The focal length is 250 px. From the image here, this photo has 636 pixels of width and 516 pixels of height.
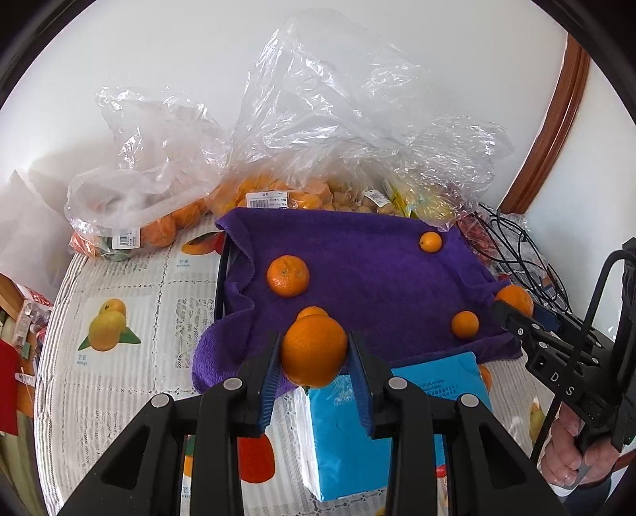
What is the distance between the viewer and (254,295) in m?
0.245

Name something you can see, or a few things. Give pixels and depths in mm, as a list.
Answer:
- tissue pack (351,449): 118 mm
- mandarin (287,276): 233 mm
- purple towel (369,273): 294 mm

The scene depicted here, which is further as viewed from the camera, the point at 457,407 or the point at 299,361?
the point at 299,361

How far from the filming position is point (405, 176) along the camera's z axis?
27.0 centimetres

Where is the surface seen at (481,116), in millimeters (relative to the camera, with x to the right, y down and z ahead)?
(343, -325, 328)

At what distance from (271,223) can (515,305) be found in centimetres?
27.8

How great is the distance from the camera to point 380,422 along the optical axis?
6.5 centimetres

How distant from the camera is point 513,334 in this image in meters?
0.137

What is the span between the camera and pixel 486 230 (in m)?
0.341

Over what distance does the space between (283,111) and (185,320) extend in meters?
0.207

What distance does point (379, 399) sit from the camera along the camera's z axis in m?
0.071

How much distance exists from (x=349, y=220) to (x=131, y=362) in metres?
0.307

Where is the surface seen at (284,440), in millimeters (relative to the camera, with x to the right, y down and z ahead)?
(-23, 133, 164)

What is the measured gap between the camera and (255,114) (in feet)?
0.573

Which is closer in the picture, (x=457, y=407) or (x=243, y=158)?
(x=457, y=407)

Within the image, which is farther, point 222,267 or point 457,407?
point 222,267

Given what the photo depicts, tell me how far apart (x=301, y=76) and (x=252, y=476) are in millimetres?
292

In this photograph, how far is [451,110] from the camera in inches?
12.70
